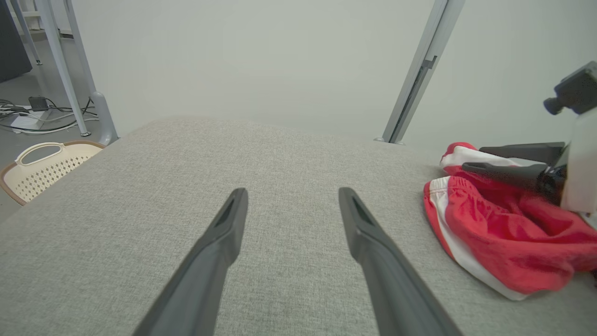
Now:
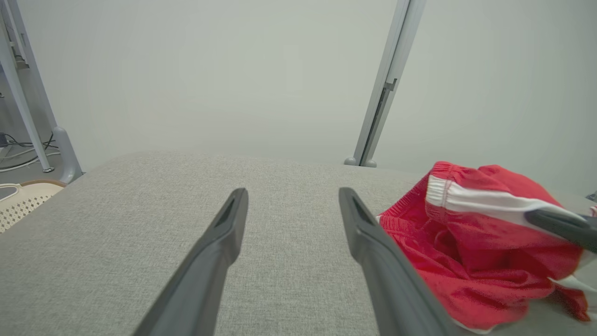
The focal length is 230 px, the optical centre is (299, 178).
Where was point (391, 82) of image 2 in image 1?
[430, 59]
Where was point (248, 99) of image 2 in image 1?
[280, 71]
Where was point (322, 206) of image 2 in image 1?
[357, 175]
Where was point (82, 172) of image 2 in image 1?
[117, 137]
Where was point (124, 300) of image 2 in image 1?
[179, 238]
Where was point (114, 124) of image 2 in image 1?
[149, 92]
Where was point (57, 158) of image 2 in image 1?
[94, 123]
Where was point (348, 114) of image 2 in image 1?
[381, 91]
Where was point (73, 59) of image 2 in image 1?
[114, 24]
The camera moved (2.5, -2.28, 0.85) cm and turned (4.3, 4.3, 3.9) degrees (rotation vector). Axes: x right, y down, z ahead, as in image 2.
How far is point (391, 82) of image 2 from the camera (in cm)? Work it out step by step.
Same point in image 1: (430, 59)
Lens distortion: small
Corrected for the turn = (430, 59) rotated by (-4.3, -4.3, -3.9) degrees = (397, 77)
Parallax in x = 397 - 391 = 6 px, too small to triangulate
Depth by eye ~ 65.6 cm
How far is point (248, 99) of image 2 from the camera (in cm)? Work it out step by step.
Same point in image 1: (280, 71)
Lens distortion: small
Corrected for the turn = (280, 71) rotated by (-4.3, -4.3, -3.9) degrees = (257, 92)
Parallax in x = 257 - 248 = 9 px, too small to triangulate
Depth by eye ~ 66.4 cm
